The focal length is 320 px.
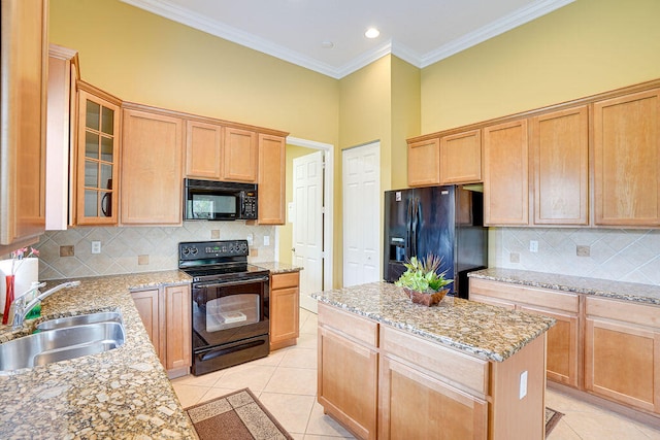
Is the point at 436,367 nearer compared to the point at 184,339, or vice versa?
the point at 436,367

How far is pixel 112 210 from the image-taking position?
101 inches

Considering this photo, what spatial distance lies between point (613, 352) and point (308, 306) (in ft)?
11.3

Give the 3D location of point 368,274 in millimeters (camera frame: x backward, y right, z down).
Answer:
(-3979, 481, 680)

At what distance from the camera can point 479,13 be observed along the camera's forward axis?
3275 mm

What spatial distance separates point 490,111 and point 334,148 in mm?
1953

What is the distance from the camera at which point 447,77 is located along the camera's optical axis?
3975mm

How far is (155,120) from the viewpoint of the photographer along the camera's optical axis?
2.83 m

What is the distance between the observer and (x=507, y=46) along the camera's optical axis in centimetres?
344

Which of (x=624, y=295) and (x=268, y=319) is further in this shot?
(x=268, y=319)

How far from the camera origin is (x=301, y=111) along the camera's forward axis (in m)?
4.18

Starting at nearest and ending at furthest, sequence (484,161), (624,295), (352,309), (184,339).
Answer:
(352,309) < (624,295) < (184,339) < (484,161)

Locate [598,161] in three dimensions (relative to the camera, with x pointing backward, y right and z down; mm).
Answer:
(-2545, 2139, -468)

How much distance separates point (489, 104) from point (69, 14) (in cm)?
412

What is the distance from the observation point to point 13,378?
108 centimetres

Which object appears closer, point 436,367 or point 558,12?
point 436,367

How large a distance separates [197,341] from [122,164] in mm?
1642

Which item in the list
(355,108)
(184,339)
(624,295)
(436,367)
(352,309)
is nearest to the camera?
(436,367)

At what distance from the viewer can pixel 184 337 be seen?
2752 millimetres

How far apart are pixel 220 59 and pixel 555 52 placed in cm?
344

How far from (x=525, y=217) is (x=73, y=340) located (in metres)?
3.47

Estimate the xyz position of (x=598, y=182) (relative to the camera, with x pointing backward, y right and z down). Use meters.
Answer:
(-2.55, 2.14, -0.30)

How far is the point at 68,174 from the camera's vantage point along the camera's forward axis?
2.06 m
